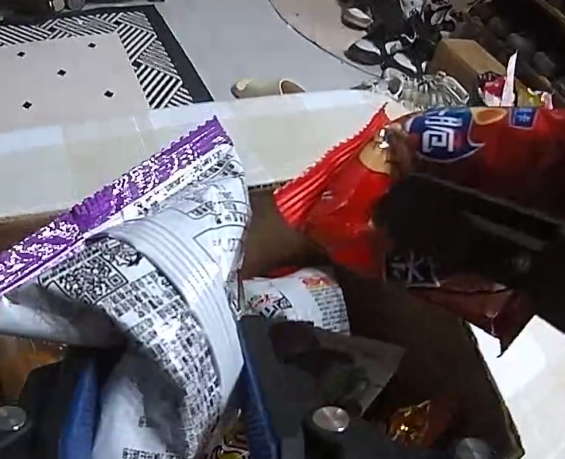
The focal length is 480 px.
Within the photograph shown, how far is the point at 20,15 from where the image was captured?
4.155ft

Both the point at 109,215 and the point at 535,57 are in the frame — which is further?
the point at 535,57

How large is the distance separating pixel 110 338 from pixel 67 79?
50.49 inches

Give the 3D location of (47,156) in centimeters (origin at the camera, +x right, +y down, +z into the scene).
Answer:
(-17.9, -5.6, 33.4)

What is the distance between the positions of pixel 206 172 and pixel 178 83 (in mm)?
1244

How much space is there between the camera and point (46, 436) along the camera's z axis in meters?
0.069

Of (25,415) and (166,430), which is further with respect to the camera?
(166,430)

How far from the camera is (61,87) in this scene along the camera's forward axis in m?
1.144

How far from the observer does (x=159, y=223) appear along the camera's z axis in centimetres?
10.3

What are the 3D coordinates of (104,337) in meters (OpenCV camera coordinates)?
(-0.035, 0.022, 0.091)

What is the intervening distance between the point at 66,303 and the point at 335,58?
1.544 m

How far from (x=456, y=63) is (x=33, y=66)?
1.265 m

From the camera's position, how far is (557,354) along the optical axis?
0.375 meters

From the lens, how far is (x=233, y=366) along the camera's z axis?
0.328 ft

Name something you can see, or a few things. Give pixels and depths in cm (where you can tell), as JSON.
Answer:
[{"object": "purple top seal", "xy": [91, 218], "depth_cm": 9.9}, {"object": "red bag", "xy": [496, 152]}]

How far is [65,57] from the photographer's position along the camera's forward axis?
3.992 feet

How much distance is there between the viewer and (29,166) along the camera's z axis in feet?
1.061

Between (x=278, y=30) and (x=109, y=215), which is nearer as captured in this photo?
(x=109, y=215)
